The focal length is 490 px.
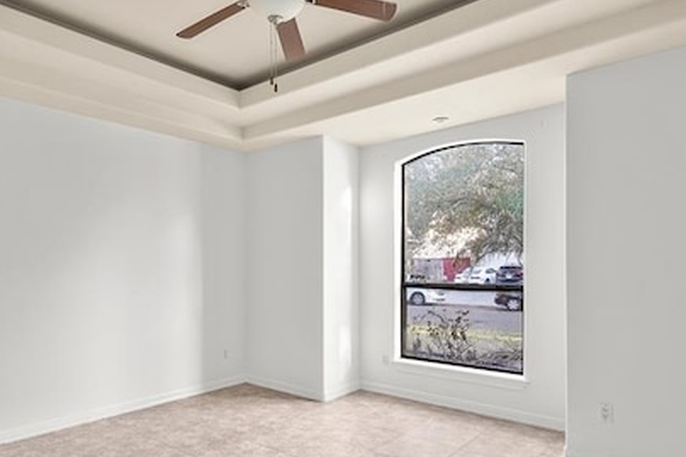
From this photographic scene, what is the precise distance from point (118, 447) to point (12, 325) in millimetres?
1280

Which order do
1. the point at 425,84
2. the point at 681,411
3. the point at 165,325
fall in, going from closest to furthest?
the point at 681,411 → the point at 425,84 → the point at 165,325

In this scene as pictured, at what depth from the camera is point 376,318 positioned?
17.5 feet

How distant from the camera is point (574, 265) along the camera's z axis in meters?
3.61

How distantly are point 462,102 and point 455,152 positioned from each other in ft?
3.18

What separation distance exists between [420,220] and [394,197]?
0.35 m

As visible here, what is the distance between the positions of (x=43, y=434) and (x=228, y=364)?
2.05 metres

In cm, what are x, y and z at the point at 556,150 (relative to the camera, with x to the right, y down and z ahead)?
(175, -63, 436)

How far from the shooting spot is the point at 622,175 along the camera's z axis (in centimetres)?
347

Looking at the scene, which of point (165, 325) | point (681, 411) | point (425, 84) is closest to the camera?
point (681, 411)

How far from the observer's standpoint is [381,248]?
17.5 ft

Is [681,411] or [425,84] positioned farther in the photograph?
[425,84]

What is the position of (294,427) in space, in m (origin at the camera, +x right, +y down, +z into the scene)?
(-0.42, 1.69, 4.04)

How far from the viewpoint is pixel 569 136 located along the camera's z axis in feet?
12.0

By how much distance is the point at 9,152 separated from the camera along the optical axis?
144 inches

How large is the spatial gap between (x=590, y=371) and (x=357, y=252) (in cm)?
262

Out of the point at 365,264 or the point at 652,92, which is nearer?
the point at 652,92

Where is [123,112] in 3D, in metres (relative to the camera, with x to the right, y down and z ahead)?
(-1.91, -0.99, 4.14)

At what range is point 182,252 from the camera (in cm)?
498

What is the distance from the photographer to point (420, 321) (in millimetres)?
5202

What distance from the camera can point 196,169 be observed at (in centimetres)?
517

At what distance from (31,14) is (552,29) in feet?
10.8

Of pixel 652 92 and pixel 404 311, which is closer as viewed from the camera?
pixel 652 92
